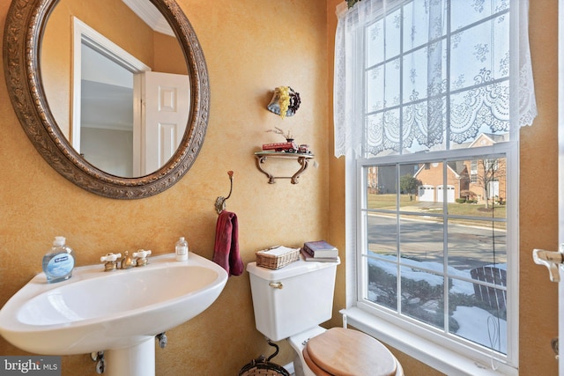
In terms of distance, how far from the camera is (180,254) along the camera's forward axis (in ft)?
3.81

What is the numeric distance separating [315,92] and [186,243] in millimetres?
1320

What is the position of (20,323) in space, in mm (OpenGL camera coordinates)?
(-656, -341, -635)

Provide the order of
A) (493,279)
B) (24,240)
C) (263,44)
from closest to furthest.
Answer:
(24,240) < (493,279) < (263,44)

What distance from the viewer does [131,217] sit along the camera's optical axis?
1.16 meters

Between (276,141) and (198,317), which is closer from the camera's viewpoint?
(198,317)

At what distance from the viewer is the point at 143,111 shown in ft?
3.90

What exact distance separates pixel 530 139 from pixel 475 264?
614 mm

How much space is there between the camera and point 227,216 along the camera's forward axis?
129 cm

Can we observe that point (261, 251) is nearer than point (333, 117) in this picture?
Yes

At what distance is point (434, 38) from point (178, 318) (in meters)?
1.62

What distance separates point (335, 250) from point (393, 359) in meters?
0.59

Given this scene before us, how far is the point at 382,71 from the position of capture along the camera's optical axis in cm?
150

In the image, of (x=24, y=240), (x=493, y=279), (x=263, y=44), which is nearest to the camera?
(x=24, y=240)

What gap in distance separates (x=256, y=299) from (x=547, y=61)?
1.68 metres

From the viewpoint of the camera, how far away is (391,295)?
5.21 ft

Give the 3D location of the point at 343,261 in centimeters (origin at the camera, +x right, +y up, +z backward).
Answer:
(42, -50, -175)

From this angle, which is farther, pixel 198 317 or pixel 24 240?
pixel 198 317

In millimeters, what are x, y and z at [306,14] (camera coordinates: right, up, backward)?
(168, 1204, -1755)

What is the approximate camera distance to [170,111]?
1.26 metres

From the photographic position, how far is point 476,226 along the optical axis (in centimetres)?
124

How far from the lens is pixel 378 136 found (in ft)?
4.92

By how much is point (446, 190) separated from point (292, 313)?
3.47ft
